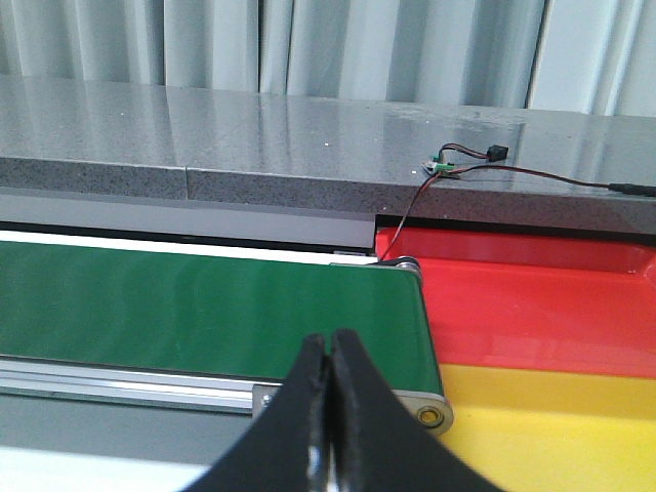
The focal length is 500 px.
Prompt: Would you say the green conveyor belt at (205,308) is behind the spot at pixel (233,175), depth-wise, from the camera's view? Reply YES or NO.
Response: NO.

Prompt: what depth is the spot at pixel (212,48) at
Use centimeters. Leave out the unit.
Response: 112.8

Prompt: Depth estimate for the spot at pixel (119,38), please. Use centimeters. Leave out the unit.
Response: 116.3

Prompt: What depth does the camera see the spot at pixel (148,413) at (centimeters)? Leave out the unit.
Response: 35.9

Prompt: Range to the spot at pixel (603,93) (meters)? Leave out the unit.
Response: 1.075

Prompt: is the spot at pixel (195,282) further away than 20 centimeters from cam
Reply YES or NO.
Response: YES.

